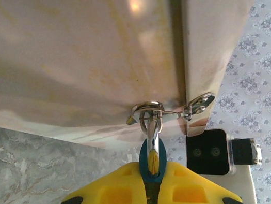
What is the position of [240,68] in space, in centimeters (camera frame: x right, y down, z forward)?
(32.2, -10.4, 59.8)

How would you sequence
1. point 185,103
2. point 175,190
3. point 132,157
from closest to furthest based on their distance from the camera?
point 175,190, point 185,103, point 132,157

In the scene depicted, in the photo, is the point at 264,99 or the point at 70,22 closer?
the point at 70,22

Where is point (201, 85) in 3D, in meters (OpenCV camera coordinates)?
(0.026, -0.006, 0.077)

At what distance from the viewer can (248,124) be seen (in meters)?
0.592

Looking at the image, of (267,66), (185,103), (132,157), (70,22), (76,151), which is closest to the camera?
(70,22)

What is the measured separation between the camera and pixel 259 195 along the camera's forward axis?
0.584 m

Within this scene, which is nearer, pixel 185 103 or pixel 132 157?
pixel 185 103

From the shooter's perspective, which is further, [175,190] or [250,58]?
[250,58]

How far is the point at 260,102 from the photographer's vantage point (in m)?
0.583

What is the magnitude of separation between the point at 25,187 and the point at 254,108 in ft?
2.041

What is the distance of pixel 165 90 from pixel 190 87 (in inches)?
0.40

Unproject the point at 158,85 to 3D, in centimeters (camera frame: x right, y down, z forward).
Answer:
(0.9, -0.6, 7.6)

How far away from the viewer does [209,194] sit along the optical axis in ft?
0.207

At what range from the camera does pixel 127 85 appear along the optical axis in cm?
7.4

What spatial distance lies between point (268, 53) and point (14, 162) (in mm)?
675

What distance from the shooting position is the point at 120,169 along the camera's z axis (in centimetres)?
8.5

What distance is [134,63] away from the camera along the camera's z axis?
0.062 meters

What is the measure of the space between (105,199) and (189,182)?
3.0cm

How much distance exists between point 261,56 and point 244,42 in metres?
0.067

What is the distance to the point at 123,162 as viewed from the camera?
0.347 meters

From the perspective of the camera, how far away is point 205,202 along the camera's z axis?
0.198 ft
